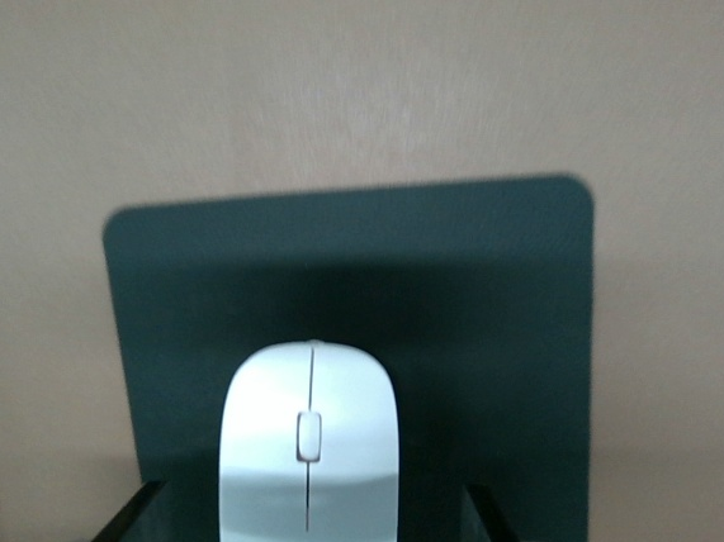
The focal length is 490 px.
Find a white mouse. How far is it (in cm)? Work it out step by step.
Pixel: (310, 427)
Edges: (219, 474), (397, 474)
Size in pixels = 397 − 219 = 178 px
Physical size ≈ 5.6 cm
Depth = focal length × physical size / size in pixels = 490 × 5.6 / 178 = 15.4 cm
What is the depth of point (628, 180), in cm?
15.9
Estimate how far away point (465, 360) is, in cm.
17.0
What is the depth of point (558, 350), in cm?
16.9
